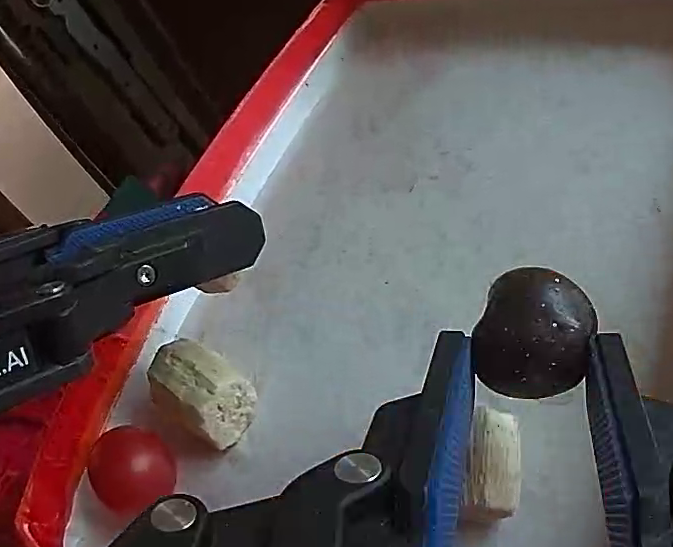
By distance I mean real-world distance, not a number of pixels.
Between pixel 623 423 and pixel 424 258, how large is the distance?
5.05 inches

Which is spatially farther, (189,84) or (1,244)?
(189,84)

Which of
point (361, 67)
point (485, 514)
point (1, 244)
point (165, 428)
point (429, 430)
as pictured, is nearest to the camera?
point (429, 430)

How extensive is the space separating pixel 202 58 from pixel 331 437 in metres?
1.083

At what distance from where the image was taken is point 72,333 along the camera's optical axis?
0.117m

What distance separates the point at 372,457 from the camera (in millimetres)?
88

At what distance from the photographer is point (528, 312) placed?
11.6cm

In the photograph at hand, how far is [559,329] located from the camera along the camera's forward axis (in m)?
0.114

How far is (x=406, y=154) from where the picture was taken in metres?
0.244

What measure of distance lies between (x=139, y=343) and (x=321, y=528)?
18.1 cm

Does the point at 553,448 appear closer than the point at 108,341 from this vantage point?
Yes

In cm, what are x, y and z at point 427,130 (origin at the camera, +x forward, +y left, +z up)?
(24.5, -3.6, 5.8)

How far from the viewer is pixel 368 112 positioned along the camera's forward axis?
0.269 m

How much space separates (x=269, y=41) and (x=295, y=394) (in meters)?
1.063

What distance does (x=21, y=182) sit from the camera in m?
2.070

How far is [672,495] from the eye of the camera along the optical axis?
72 mm

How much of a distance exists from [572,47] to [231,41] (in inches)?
39.50

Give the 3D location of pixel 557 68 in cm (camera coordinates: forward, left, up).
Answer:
(23.0, -8.8, 8.4)

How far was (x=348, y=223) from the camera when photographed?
23.8 cm

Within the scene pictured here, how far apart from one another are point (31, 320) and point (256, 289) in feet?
0.437

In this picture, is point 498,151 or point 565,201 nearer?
point 565,201

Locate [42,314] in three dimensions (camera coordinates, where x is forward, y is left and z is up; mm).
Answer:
(114, 60, -10)

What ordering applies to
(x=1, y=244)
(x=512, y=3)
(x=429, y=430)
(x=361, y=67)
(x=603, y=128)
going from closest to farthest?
(x=429, y=430)
(x=1, y=244)
(x=603, y=128)
(x=512, y=3)
(x=361, y=67)
